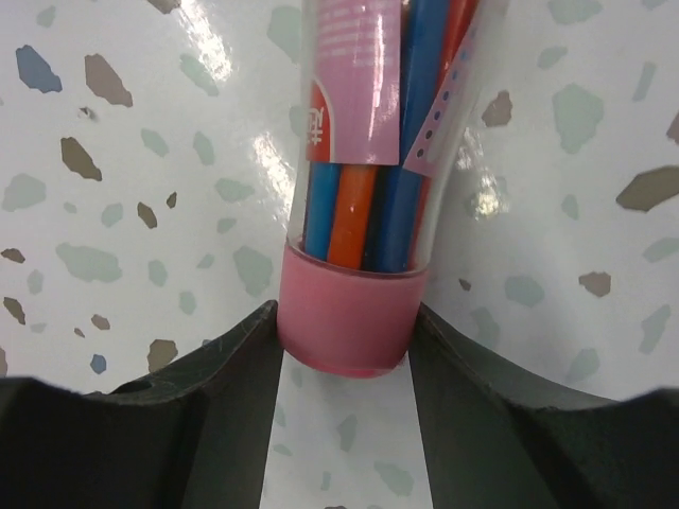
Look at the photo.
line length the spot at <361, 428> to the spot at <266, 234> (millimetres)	87
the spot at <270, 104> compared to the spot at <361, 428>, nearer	spot at <270, 104>
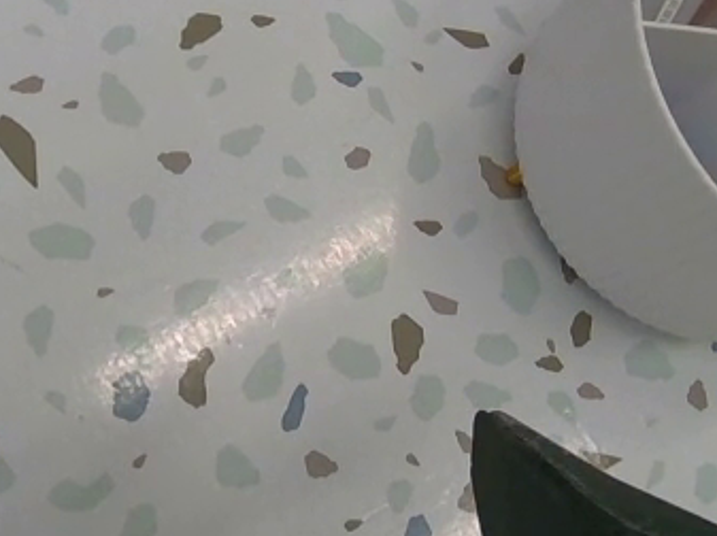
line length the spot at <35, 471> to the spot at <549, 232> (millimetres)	185
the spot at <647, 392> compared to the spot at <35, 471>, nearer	spot at <35, 471>
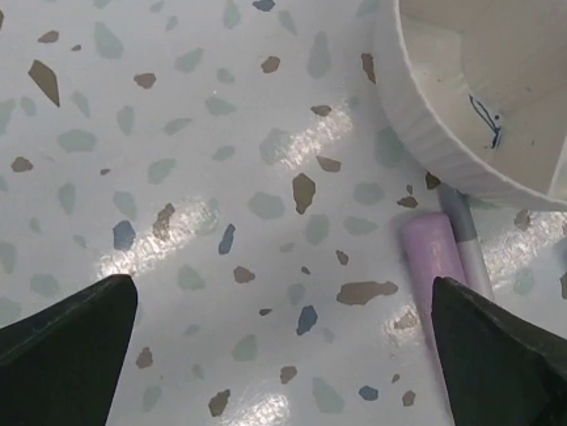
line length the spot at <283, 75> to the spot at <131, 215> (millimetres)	107
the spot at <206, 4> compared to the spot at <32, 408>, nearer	spot at <32, 408>
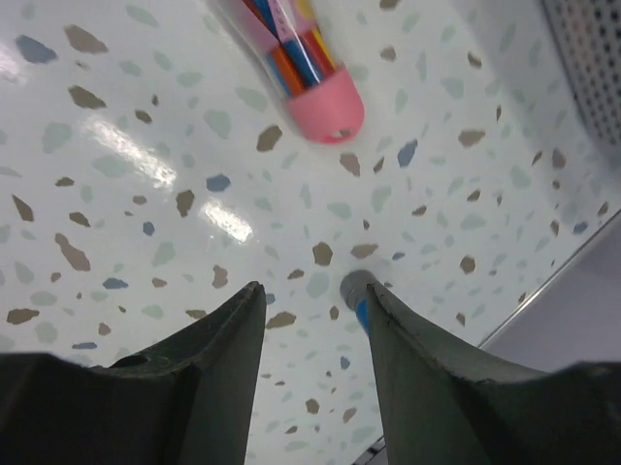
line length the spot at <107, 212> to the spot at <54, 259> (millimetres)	49
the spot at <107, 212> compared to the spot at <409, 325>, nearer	spot at <409, 325>
